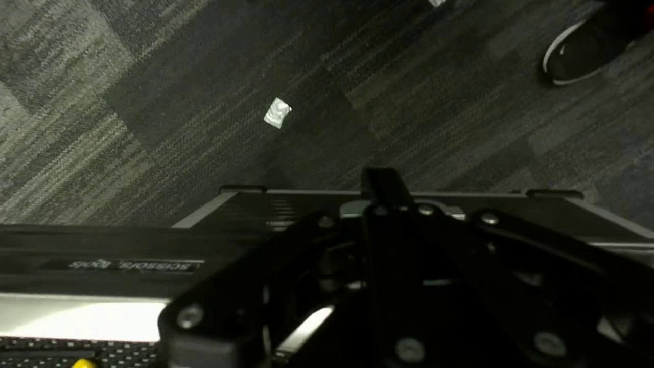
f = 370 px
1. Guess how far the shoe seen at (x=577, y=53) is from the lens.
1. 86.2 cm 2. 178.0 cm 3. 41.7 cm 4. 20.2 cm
1.
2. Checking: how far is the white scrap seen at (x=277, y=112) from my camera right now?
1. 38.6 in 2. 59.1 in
1.
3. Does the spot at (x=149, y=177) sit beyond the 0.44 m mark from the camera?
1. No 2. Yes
2.
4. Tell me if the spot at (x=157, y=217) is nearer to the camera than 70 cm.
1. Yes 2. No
2.
